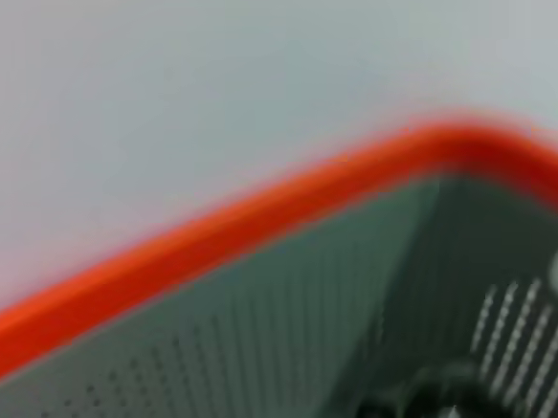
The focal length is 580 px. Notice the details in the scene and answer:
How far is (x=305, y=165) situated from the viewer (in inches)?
10.90

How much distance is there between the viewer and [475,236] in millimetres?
319

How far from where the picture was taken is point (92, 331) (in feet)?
0.79

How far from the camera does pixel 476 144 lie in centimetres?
29.4

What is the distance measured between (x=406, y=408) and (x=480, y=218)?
128mm

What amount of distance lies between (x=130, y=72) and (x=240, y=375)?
0.18m

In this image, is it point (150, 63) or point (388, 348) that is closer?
point (150, 63)

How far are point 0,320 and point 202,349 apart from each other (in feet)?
0.32

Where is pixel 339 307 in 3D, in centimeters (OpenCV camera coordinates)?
(3.4, 5.6, 33.0)

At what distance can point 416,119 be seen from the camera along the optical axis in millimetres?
302

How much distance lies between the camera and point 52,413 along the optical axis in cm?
25.2

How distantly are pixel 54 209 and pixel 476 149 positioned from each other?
0.20 meters

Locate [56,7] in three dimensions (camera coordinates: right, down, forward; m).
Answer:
(-0.068, -0.062, 0.181)

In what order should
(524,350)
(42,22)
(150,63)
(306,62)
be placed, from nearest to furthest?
1. (42,22)
2. (150,63)
3. (306,62)
4. (524,350)

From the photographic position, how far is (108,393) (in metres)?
0.27

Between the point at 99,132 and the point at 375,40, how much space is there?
12.6 cm

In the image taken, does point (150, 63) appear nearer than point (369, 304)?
Yes

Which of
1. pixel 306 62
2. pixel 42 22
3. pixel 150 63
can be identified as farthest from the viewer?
pixel 306 62

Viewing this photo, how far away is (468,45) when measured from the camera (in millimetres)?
294

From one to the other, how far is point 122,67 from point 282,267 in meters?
0.13

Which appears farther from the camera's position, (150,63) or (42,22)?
(150,63)

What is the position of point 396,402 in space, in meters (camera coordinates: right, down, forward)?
(0.074, 0.122, 0.368)

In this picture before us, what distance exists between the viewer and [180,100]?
0.22 m
